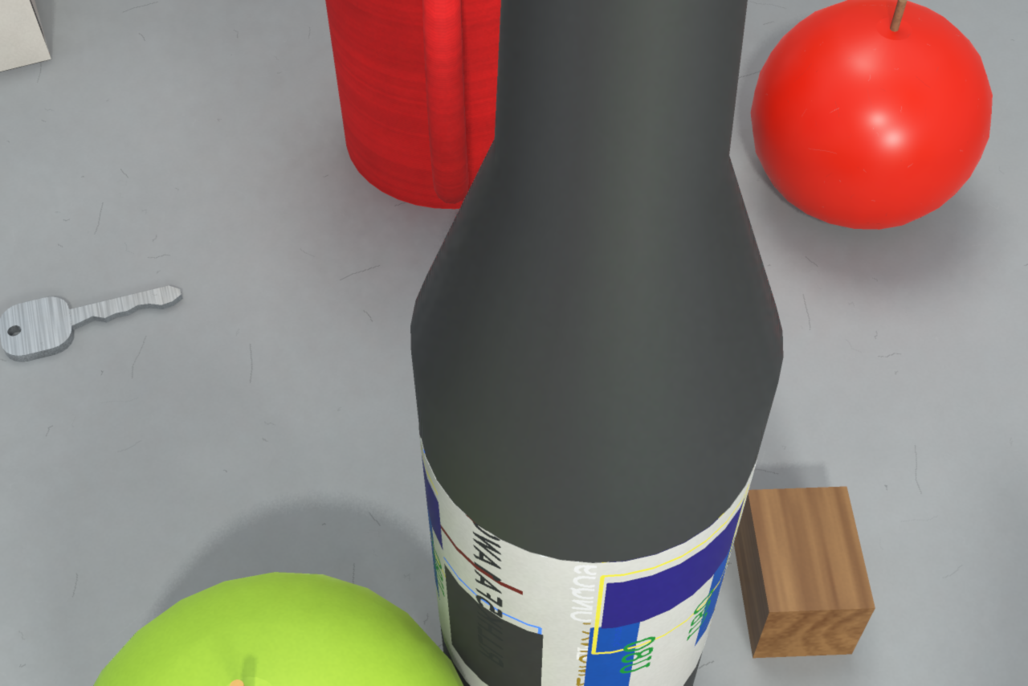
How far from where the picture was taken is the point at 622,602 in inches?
8.53

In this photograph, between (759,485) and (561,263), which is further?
(759,485)

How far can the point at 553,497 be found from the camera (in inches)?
7.49

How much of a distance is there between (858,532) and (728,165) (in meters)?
0.192

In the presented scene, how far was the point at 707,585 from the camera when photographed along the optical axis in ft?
0.760

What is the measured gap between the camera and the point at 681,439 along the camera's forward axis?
18.4cm

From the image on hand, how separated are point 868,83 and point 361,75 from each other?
147 mm

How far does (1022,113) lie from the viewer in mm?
437

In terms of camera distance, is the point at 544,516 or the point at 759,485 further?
the point at 759,485

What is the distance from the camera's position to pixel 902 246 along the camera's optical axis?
400 millimetres

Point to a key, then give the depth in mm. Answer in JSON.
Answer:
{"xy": [59, 322], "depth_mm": 378}

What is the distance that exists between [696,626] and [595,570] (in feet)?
0.160

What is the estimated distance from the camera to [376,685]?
237 mm

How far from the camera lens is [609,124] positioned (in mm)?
150

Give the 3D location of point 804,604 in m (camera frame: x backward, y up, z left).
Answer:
(-0.297, -0.061, -0.068)

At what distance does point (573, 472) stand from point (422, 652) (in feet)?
0.273

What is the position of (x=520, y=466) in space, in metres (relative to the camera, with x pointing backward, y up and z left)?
(-0.187, -0.018, -0.001)

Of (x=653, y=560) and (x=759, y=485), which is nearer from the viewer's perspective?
(x=653, y=560)
